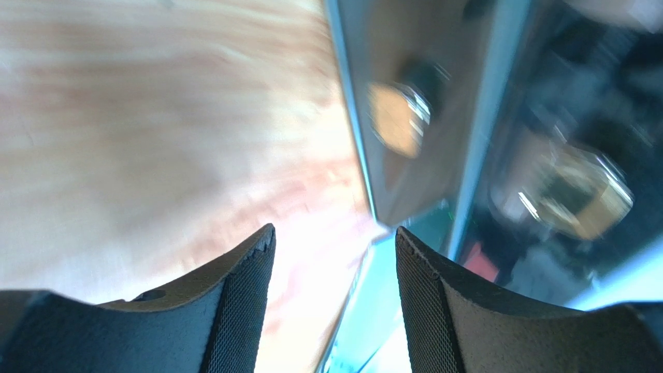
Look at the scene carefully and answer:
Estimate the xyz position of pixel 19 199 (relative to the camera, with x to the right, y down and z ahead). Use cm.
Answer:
(-9.2, 0.3, 9.7)

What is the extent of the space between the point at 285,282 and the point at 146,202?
139 millimetres

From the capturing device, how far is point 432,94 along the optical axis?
16.2cm

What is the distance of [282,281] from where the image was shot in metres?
0.24

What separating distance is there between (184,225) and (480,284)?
123 millimetres

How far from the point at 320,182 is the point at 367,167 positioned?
0.159 feet

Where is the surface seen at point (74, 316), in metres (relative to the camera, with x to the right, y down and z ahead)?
(-0.031, 0.015, 0.039)

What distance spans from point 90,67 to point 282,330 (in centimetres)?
24.2

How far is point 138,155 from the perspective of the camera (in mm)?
119

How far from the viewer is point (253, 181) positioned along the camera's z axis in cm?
17.3

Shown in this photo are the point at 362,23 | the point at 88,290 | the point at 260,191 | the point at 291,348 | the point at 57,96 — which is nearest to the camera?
the point at 57,96

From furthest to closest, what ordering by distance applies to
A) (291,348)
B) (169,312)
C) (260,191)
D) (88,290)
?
(291,348) → (260,191) → (88,290) → (169,312)

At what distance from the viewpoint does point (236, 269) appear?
0.307 ft

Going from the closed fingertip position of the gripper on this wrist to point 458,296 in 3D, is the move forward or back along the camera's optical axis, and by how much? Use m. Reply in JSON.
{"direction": "back", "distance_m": 0.075}

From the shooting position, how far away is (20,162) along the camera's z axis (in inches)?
3.67

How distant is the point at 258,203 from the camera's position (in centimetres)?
18.4

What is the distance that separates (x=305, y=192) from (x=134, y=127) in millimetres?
117

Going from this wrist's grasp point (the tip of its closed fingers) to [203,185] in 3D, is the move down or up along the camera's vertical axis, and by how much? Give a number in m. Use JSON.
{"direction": "up", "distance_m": 0.021}

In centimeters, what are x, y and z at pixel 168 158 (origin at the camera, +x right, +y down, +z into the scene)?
(-6.5, -1.2, 12.9)

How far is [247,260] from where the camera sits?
0.10 metres

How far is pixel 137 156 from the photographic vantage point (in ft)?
0.39

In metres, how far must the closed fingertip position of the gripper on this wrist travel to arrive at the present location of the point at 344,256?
0.18

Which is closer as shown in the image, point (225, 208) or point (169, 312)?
point (169, 312)

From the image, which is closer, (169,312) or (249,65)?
(169,312)

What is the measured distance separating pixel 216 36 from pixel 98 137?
5.3cm

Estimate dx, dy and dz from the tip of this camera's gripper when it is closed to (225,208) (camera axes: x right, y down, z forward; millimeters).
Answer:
(-54, -10, 16)

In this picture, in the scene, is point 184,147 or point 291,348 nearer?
point 184,147
